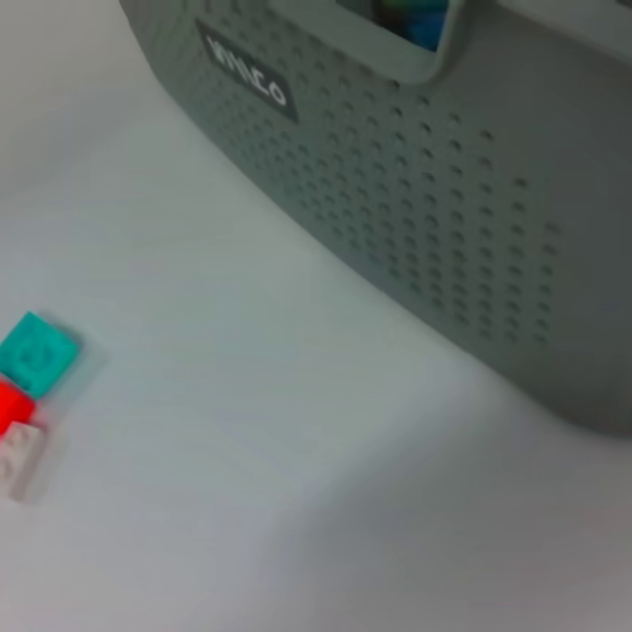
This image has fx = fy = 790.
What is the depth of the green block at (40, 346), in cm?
35.5
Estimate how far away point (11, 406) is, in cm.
35.7
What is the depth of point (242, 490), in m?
0.321
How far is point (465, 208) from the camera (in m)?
0.231
